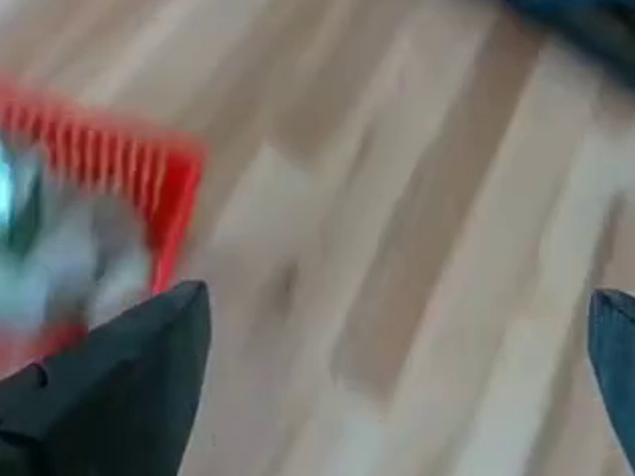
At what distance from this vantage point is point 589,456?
0.38m

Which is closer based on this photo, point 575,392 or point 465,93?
point 575,392

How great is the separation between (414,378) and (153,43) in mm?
249

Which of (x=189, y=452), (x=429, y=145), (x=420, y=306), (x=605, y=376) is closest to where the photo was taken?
(x=605, y=376)

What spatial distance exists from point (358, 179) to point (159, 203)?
0.12m

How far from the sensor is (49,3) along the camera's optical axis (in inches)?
14.90

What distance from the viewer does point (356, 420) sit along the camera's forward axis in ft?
1.16

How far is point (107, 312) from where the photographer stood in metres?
0.30

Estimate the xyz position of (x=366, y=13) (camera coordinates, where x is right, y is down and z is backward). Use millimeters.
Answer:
(34, -154, -438)

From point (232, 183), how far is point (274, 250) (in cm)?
4.5

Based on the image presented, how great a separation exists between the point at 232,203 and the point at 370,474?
16.5 cm

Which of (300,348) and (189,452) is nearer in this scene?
(189,452)

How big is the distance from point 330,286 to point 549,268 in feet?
0.49

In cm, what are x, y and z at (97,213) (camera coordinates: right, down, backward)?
(-10.7, -1.2, -32.2)

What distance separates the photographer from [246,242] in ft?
1.20

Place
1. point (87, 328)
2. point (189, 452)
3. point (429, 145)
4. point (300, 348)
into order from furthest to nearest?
point (429, 145) → point (300, 348) → point (189, 452) → point (87, 328)

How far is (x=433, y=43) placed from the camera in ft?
1.46

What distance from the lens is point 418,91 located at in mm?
430

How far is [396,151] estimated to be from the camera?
1.345 ft

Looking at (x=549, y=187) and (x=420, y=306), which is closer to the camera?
(x=420, y=306)

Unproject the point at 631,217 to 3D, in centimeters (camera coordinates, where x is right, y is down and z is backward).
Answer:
(22.2, -1.4, -44.6)

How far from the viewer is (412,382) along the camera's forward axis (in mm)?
367

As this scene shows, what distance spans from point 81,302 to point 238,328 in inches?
3.31
